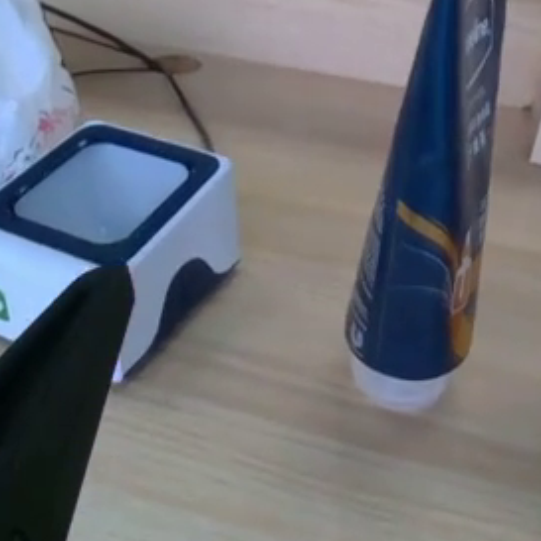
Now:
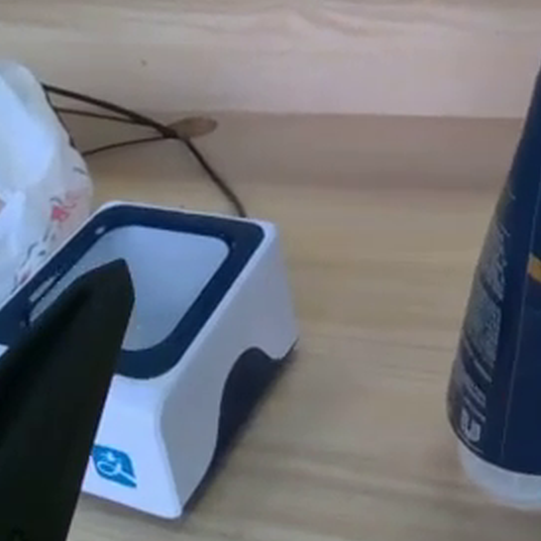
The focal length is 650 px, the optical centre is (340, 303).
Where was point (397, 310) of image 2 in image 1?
[329, 248]
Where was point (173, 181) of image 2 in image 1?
[152, 111]
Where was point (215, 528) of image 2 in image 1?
[148, 394]
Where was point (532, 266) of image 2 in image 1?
[400, 209]
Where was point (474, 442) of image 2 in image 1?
[358, 349]
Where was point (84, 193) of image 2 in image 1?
[69, 110]
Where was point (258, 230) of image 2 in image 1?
[215, 162]
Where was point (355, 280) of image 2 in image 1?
[299, 219]
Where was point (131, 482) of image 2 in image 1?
hidden
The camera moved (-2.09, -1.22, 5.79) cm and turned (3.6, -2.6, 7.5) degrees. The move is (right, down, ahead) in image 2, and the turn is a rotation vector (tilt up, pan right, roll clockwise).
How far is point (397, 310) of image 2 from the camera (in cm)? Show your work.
In image 1: (329, 248)
Lens distortion: small
Corrected for the turn = (329, 248) rotated by (-3.6, 2.6, -7.5) degrees = (354, 289)
Parallax in x = 354 - 397 = -43 px
Pixels from centre = 354 - 340 = 14 px
Depth = (focal length * move right - pixels from centre * move ahead) / parallax = (650 * (-2.09) - 14 * 5.79) / (-43) = (-1358.5 - 81.06) / (-43) = -1439.56 / (-43) = 33.5 cm
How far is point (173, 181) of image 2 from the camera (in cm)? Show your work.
In image 1: (152, 111)
Lens distortion: small
Corrected for the turn = (152, 111) rotated by (-3.6, 2.6, -7.5) degrees = (166, 180)
Parallax in x = 166 - 173 = -7 px, too small to triangulate
Estimated depth: about 48.2 cm
